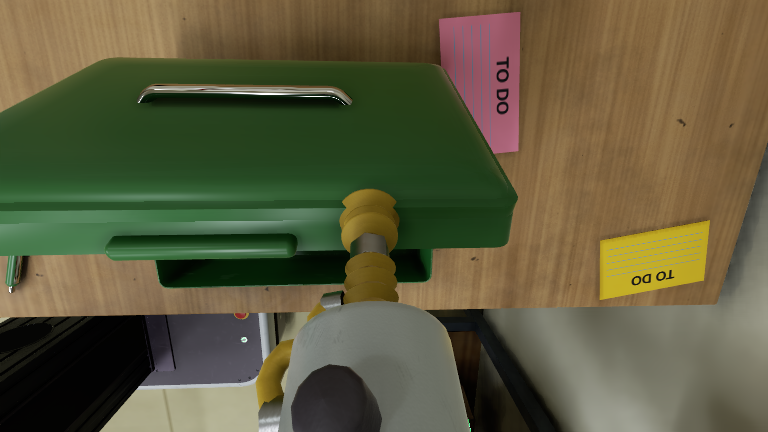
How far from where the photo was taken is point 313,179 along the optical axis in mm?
124

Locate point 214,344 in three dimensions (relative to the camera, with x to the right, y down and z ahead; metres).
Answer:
(-0.546, 0.414, 1.043)

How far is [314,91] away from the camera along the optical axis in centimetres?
16.9

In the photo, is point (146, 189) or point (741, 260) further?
point (741, 260)

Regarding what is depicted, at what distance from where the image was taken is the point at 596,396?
0.641 meters

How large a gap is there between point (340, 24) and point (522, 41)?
0.172 metres

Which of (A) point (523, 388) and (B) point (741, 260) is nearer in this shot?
(B) point (741, 260)

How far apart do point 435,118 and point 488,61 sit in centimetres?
18.8

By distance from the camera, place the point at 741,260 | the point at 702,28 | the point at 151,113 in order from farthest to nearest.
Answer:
the point at 741,260 > the point at 702,28 > the point at 151,113

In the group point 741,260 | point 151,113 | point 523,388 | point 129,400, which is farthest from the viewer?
point 129,400

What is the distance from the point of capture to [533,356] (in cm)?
87.9

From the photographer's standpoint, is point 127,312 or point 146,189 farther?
point 127,312

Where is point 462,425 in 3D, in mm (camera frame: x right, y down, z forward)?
(15, 39, 61)

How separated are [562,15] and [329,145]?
0.972ft

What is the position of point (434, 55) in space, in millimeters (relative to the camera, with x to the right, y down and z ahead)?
(48, -152, 306)

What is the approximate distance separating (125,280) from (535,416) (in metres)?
0.895

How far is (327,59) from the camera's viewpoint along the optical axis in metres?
0.302

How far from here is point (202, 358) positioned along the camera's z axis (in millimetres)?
1053

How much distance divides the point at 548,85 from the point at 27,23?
47.4 centimetres

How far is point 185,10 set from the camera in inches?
11.20

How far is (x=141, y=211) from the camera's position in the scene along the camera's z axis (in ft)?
0.382

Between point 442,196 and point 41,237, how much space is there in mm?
151

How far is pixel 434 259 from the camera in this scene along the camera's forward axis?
0.361 m
